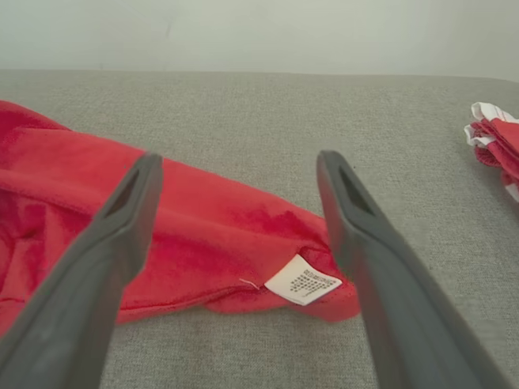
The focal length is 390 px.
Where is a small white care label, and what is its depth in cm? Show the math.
Location: (300, 283)
Edges: (292, 301), (313, 267)
Apparent size = sqrt((313 - 292)^2 + (301 - 267)^2) = 40 px
Physical size ≈ 2.1 cm
Depth = focal length * physical size / apparent size = 390 * 2.1 / 40 = 20.5 cm
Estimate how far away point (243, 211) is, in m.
0.227
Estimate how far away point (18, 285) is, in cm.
18.7
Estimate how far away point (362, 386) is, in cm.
18.5
